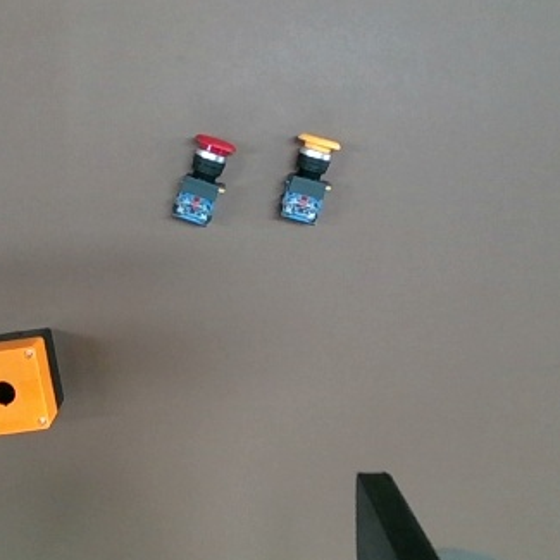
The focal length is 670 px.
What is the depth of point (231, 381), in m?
0.654
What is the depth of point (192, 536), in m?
0.682
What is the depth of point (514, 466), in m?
0.665
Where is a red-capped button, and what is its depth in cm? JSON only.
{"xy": [209, 142], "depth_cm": 59.2}
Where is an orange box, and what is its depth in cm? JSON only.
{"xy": [11, 378], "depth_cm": 59.1}
